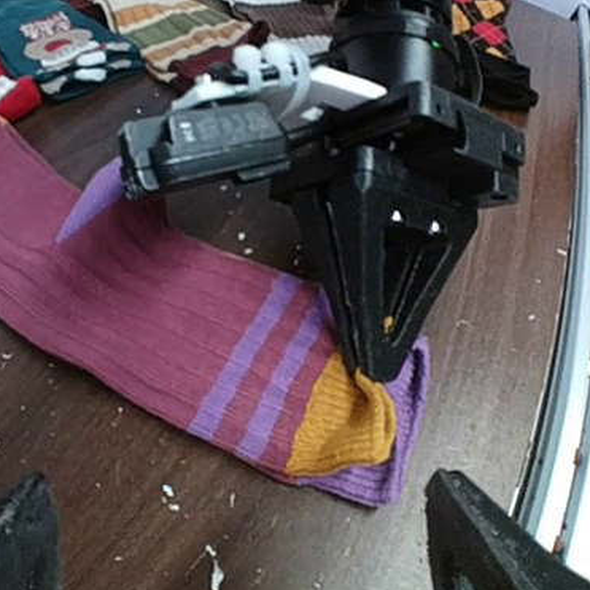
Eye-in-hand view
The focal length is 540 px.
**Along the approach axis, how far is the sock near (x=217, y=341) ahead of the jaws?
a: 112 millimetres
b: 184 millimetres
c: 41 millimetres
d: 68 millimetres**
a

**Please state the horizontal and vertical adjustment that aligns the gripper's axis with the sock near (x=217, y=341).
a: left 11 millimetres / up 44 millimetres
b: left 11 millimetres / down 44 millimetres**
b

